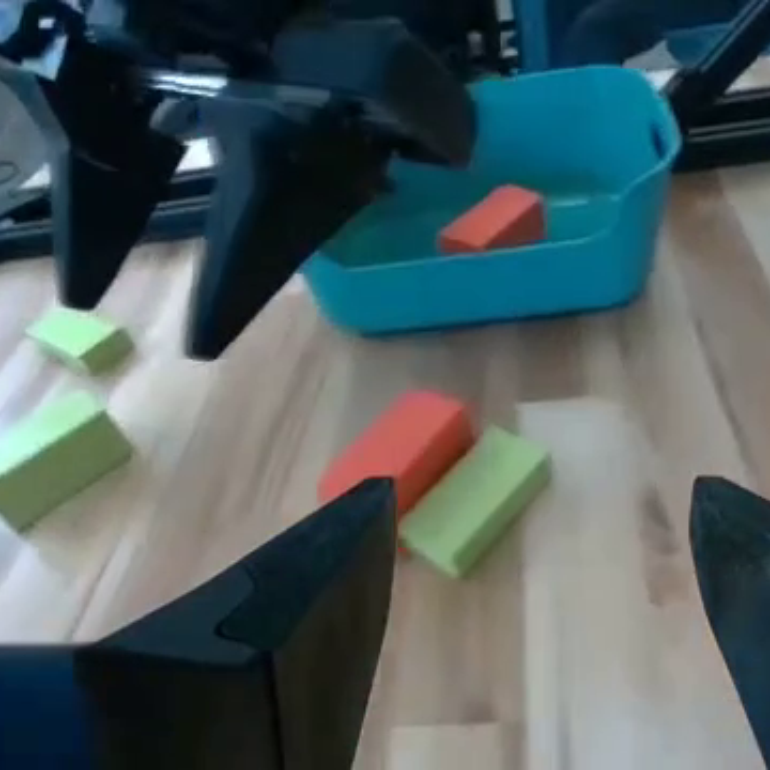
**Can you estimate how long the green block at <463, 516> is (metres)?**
0.063 m.

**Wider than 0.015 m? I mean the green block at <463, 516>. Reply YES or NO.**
YES.

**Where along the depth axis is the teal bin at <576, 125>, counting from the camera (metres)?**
0.409 m.

